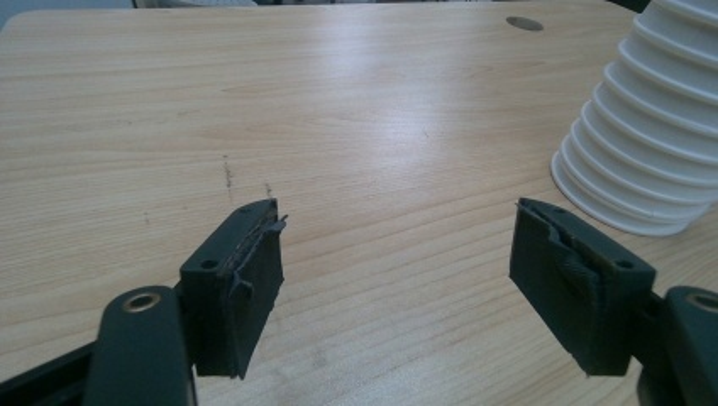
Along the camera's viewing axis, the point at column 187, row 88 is 27.6 cm out.
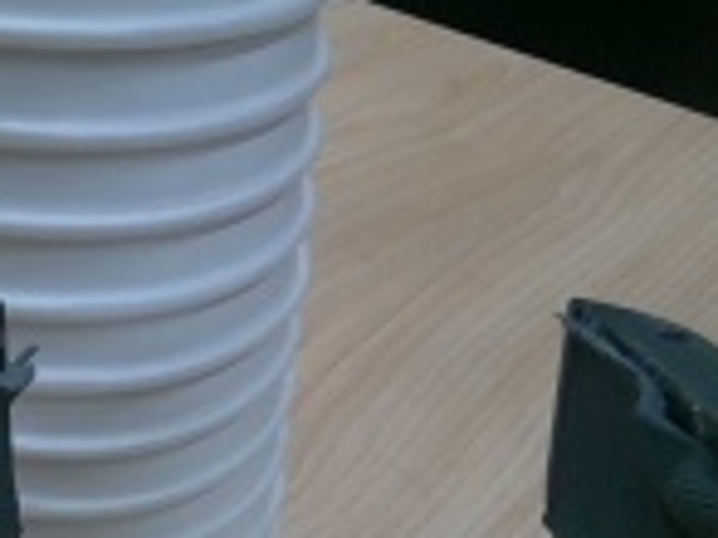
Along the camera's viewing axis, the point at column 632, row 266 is 41.4 cm out.
